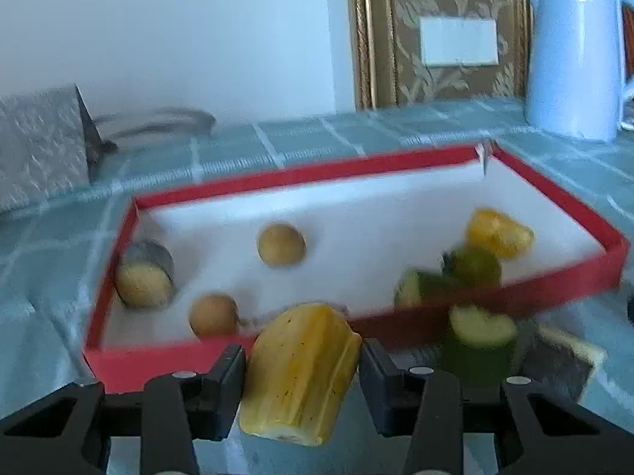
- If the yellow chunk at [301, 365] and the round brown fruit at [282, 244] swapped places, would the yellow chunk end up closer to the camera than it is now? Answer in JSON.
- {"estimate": "no"}
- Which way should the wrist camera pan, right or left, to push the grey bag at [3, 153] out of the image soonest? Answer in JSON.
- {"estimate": "right"}
